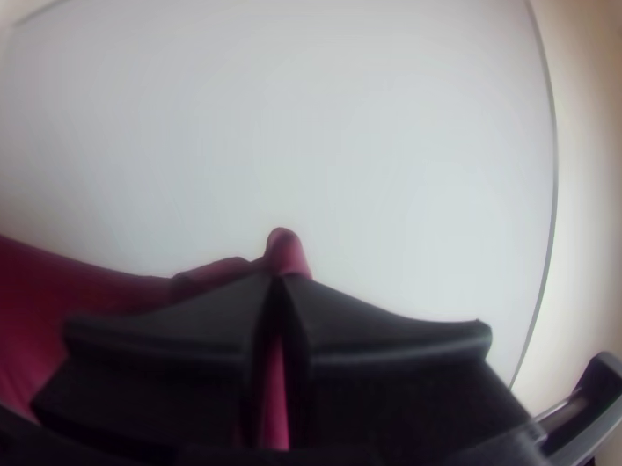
Input: Between pixel [72, 222] and pixel [155, 125], what's the distance? (in millimetres) Format: JSON
Output: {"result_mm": 353}
Input: Between pixel [192, 190] and pixel [387, 97], what's the distance? (in millimetres) Format: JSON
Output: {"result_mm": 453}
Input: Between pixel [426, 61] and pixel [185, 163], what's the distance? (in millimetres) Format: JSON
Output: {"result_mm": 573}
